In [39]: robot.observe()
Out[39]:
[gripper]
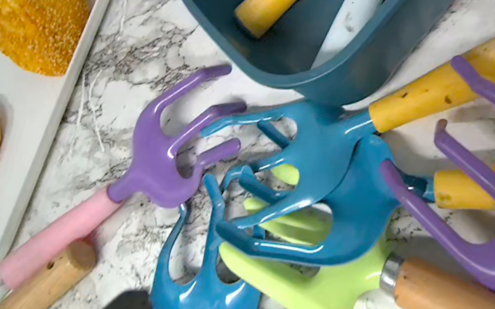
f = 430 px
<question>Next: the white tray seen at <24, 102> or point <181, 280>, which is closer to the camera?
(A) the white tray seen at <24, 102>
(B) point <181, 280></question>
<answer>(B)</answer>
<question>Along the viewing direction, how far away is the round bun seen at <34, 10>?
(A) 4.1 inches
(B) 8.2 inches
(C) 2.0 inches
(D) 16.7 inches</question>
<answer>(D)</answer>
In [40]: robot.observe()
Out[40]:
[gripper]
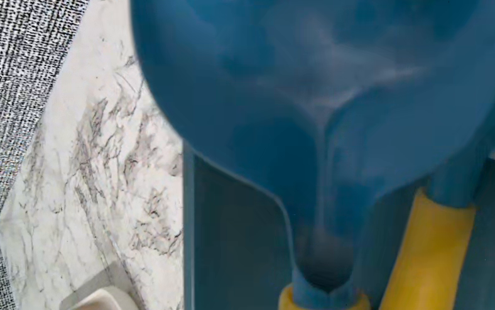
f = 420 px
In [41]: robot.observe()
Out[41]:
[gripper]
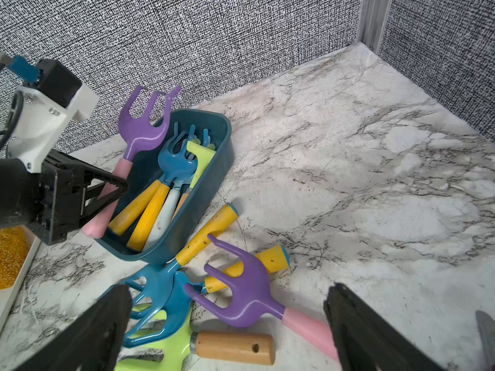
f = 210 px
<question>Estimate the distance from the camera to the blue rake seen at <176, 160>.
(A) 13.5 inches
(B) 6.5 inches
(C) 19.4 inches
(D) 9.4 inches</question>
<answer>(A)</answer>
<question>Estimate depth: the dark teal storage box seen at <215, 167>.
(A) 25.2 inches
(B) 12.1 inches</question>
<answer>(B)</answer>
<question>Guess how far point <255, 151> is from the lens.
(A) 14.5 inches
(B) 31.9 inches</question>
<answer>(A)</answer>
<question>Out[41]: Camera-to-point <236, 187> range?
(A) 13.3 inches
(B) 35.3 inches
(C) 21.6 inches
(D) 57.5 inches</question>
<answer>(A)</answer>
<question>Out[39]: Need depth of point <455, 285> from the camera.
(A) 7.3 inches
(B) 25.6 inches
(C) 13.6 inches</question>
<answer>(A)</answer>
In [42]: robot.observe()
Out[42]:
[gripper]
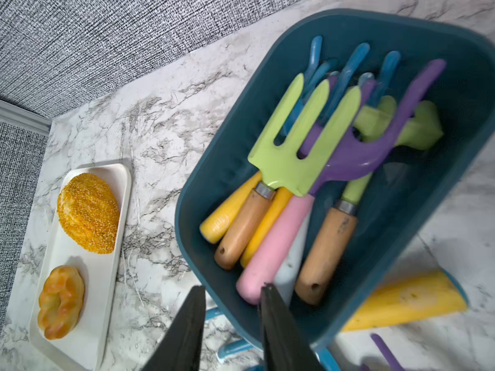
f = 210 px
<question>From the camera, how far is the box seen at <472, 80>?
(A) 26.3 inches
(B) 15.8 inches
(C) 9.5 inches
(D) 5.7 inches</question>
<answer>(D)</answer>
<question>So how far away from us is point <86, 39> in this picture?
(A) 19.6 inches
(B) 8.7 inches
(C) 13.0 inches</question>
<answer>(C)</answer>
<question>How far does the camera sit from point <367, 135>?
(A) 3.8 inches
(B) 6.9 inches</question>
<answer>(B)</answer>
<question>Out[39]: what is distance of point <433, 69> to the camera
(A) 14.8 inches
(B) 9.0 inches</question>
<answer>(B)</answer>
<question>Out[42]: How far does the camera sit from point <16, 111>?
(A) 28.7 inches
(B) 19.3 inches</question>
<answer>(B)</answer>
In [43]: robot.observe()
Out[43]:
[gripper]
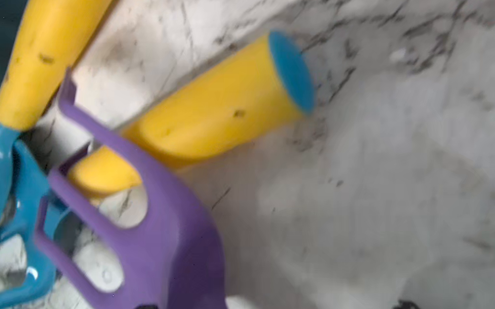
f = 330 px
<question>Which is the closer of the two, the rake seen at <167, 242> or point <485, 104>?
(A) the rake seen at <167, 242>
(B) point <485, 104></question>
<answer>(B)</answer>
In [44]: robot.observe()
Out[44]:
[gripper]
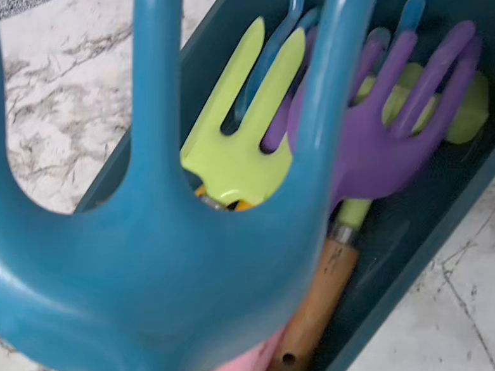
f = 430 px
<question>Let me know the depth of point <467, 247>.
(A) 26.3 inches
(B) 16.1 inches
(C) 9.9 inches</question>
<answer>(C)</answer>
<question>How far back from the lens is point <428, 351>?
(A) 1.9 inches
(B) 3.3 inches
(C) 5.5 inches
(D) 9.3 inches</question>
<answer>(D)</answer>
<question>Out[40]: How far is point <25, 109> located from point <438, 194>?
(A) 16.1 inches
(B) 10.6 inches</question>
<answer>(A)</answer>
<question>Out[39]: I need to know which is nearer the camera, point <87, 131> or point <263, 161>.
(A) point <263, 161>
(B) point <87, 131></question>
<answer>(A)</answer>
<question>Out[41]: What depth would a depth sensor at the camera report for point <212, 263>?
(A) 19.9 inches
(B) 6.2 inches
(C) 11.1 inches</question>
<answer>(C)</answer>
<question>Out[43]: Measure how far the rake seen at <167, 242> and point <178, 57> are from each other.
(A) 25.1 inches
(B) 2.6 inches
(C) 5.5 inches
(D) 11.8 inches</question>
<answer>(B)</answer>
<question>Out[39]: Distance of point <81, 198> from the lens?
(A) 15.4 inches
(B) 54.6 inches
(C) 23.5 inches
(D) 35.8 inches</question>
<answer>(A)</answer>
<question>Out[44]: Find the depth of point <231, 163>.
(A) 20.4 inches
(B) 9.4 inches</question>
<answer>(B)</answer>
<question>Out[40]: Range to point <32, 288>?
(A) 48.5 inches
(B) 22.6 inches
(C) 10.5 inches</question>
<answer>(B)</answer>
